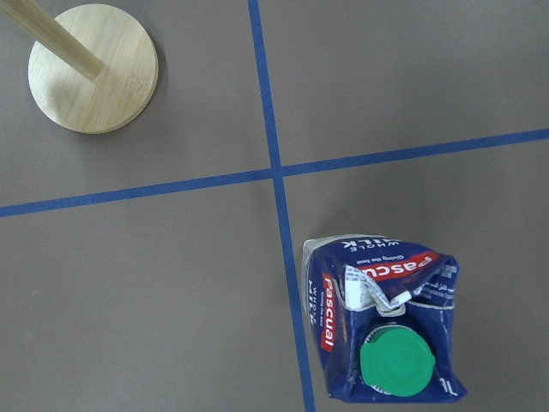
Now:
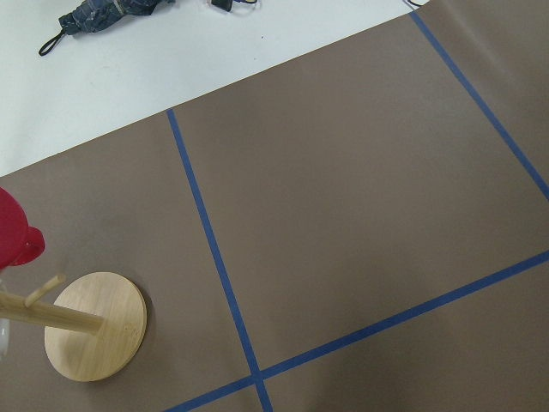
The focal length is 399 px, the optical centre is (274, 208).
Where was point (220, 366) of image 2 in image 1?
[236, 151]
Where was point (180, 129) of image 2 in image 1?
out of view
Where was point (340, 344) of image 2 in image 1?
[378, 159]
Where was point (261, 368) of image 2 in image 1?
[283, 164]
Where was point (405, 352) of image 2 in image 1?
[447, 183]
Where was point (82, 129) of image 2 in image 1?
out of view
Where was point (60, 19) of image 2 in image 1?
out of view
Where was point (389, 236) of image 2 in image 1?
[472, 51]
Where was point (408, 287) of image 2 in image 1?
[474, 116]
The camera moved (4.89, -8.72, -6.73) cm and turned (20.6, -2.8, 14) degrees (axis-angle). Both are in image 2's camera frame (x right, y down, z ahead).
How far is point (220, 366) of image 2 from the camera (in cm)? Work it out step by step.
In image 1: (236, 151)
Lens distortion: small
Corrected for the turn = (236, 151) rotated by (-20.6, 2.8, -14) degrees = (260, 304)
Disparity in y = 304 − 366 = -62 px
Pixels from centre = 304 − 208 = 96 px
Depth = (focal length × move down − pixels from centre × move ahead) ÷ disparity = (399 × (-8.72) − 96 × (-6.73)) ÷ (-62) = (-3479.28 − (-646.08)) ÷ (-62) = -2833.2 ÷ (-62) = 45.7 cm
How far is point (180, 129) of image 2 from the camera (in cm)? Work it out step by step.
In image 1: out of view, so can't triangulate
Depth ≈ 58.5 cm
